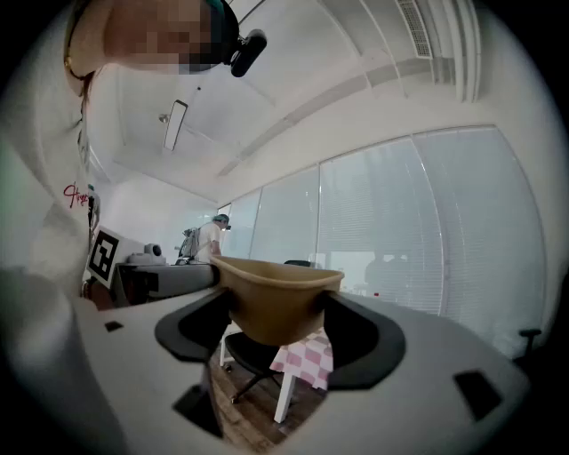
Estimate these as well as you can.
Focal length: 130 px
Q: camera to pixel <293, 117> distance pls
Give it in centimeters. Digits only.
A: 194.6
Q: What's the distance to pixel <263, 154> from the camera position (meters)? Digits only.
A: 2.507
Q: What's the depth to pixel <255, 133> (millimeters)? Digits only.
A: 2281
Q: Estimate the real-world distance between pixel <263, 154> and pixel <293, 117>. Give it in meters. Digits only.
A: 0.903
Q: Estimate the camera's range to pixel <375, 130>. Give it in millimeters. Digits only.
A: 1110
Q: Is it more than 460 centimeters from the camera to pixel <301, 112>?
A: no
